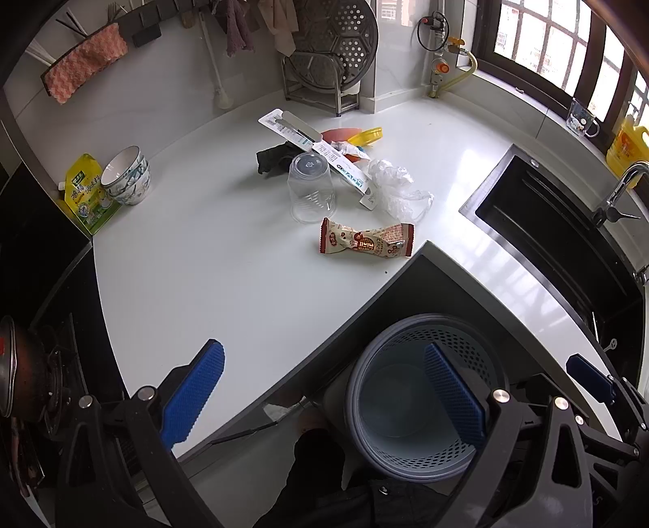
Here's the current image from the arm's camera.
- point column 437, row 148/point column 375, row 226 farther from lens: point column 437, row 148
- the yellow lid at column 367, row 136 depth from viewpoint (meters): 0.40
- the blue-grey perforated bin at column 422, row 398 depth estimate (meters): 0.50
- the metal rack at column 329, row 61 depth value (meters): 0.42
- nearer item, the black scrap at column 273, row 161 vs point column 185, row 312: point column 185, row 312
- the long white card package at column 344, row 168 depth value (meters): 0.36
